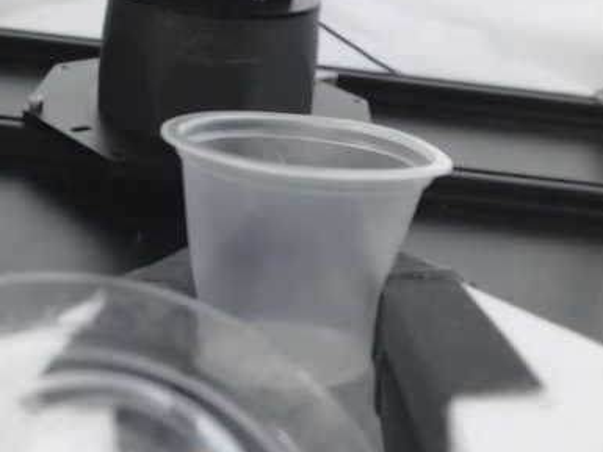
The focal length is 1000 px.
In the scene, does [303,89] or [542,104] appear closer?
[303,89]

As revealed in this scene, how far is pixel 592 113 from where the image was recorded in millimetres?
731

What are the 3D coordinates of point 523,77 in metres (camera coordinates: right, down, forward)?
(0.186, -0.125, 0.838)

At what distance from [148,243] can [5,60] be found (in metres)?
0.285

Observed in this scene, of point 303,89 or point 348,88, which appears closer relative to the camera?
point 303,89

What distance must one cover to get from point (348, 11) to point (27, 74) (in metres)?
0.318

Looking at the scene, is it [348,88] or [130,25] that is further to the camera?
[348,88]

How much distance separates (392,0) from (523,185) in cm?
34.1

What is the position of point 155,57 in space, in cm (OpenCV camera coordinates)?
(-7.7, -9.0, 52.9)

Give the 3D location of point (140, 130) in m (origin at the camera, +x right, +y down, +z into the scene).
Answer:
(-0.088, -0.052, 0.546)

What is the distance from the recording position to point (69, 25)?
0.829m

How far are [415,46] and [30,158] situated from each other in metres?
0.413

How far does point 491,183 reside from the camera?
1.887ft

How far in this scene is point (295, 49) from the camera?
1.792 ft

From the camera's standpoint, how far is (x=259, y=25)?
0.528 m

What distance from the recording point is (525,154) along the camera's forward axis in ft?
2.180

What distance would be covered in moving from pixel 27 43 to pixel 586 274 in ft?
1.389

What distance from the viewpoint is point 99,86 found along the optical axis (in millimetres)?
572

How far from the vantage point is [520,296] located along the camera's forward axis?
19.08 inches

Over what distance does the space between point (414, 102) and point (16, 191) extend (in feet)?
1.047

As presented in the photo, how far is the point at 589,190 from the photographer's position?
57.9 cm
